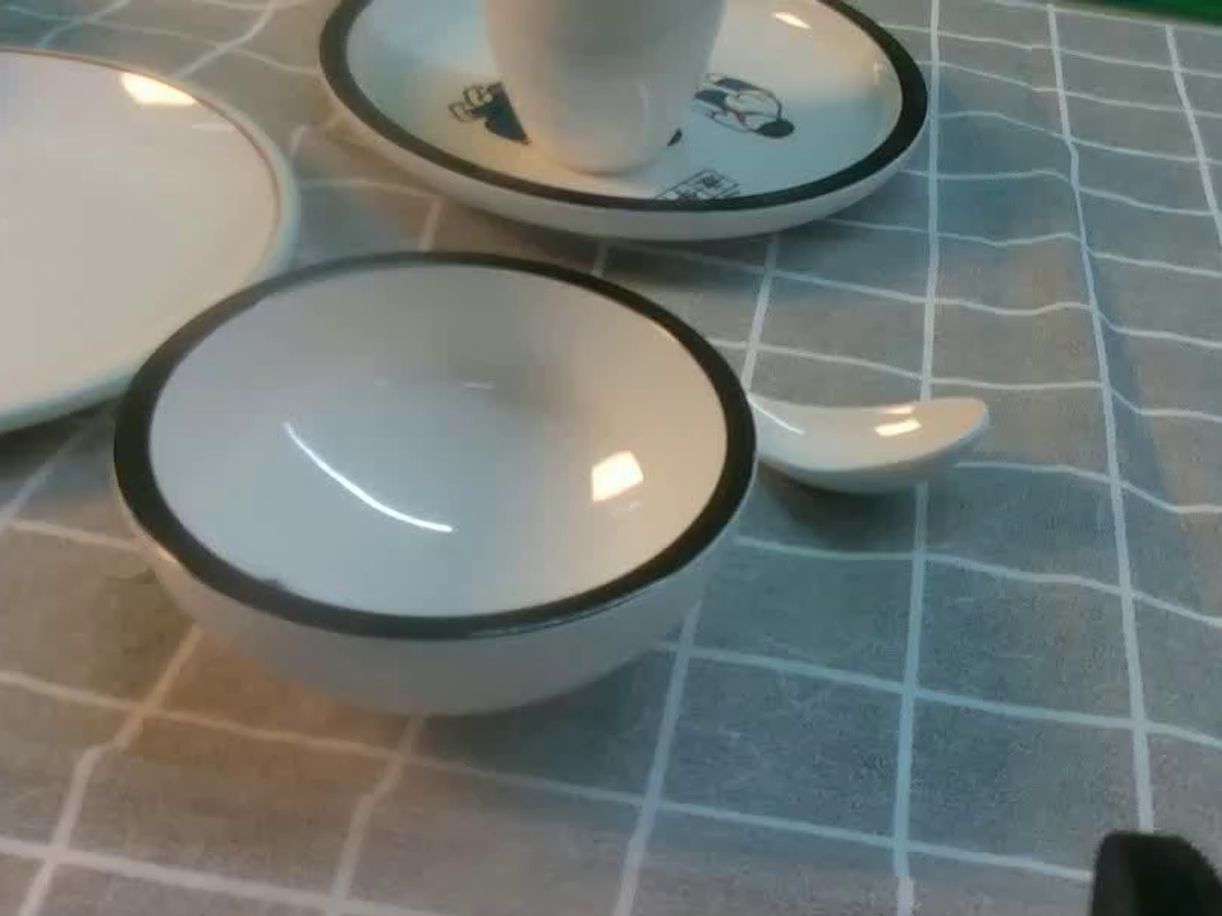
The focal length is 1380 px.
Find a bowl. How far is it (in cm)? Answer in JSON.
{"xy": [435, 435], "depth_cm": 29.1}
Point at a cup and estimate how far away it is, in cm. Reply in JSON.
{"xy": [604, 58], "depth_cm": 38.8}
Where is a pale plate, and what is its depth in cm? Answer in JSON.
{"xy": [807, 111], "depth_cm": 46.2}
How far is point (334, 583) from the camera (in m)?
0.254
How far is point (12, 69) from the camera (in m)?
0.396
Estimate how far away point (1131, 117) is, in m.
0.503
